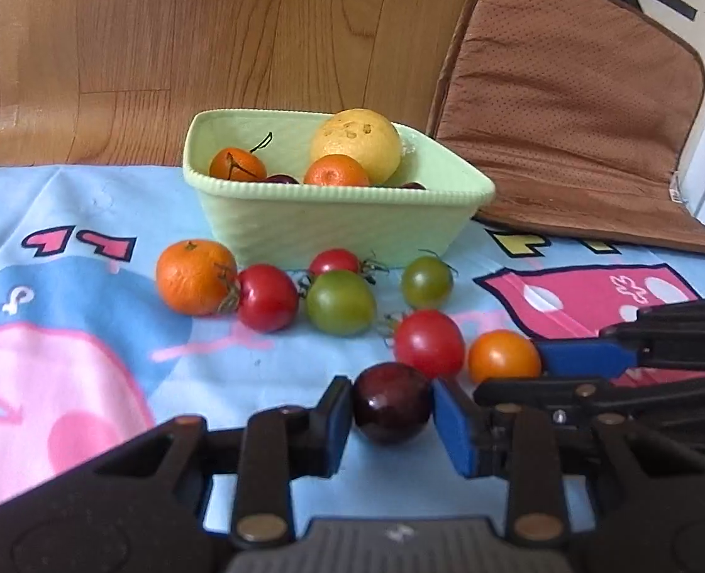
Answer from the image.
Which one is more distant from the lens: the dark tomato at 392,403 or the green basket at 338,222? The green basket
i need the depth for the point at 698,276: 33.0cm
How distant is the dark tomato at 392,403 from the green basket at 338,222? 10.9cm
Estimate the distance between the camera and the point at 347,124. 31.7cm
